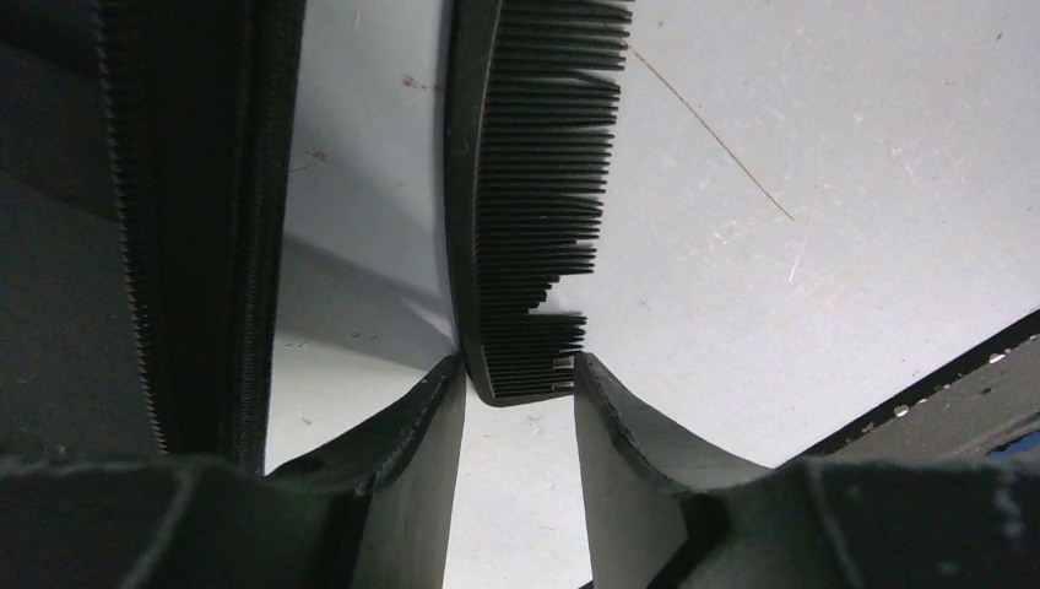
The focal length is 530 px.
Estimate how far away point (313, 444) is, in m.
0.168
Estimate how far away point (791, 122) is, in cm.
11.5
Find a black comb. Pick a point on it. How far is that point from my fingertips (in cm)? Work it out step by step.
Where the fingertips would meet: pixel (518, 363), depth ~ 14.9 cm
Black comb: pixel (532, 101), depth ~ 10.6 cm
Forward = object depth - fingertip depth = 10.6 - 14.9 = -4.3 cm
Right of the fingertips ~ 0.3 cm
Down from the fingertips ~ -5.8 cm
Distance = sqrt(forward**2 + right**2 + down**2) = sqrt((-4.3)**2 + 0.3**2 + (-5.8)**2) = 7.2 cm
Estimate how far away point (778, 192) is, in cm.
12.6
